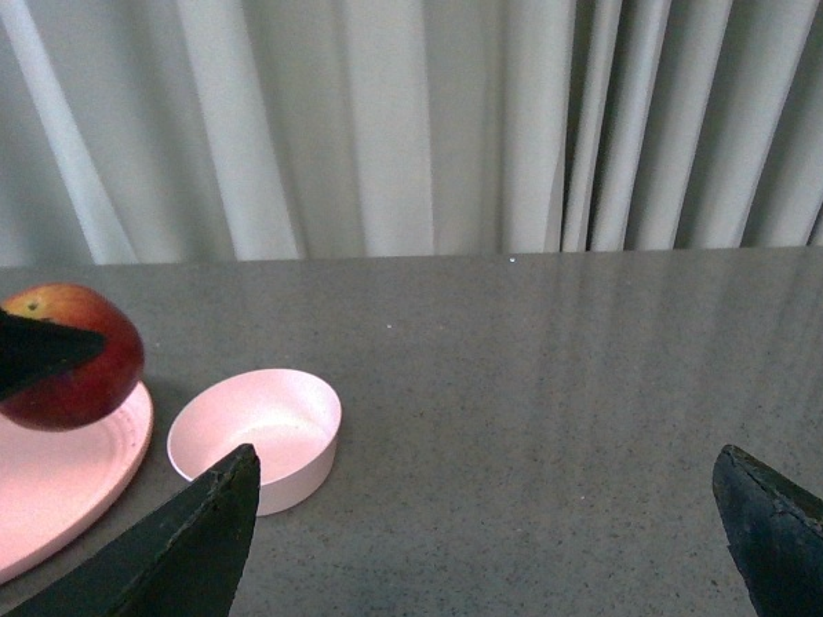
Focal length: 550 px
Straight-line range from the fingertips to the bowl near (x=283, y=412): 14.3 inches.
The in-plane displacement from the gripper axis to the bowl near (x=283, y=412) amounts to 5.3 inches left and 7.9 inches down.
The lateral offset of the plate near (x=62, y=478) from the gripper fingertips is 11.2 inches left.
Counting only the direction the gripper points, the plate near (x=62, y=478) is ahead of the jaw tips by 8.4 inches.
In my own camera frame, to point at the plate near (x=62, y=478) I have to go down.
